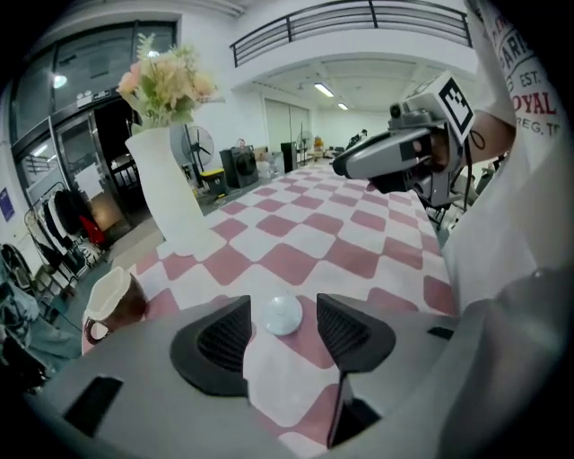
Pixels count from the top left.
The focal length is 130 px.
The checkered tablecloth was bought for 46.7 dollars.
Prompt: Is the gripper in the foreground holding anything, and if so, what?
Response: Nothing clearly gripped; a small round whitish object is between its fingers

Prompt: Is the tape measure @ (283, 314) farther from the camera than the surface at (204, 155), or is it the other way around?
Response: The surface at (204, 155).

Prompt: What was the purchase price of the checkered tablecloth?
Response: 46.7 dollars

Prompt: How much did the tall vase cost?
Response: The photo doesn't show what the vase cost, so I can't tell.

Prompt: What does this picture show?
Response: A gripper's view of a table with a pink-and-white checkered cloth, a vase of flowers, a brown and cream cup, and a person holding another gripper device in a large indoor room.

Prompt: What's nearer the camera in this picture, the surface at (330, 147) or the white vase @ (165, 194)?
Response: The white vase @ (165, 194).

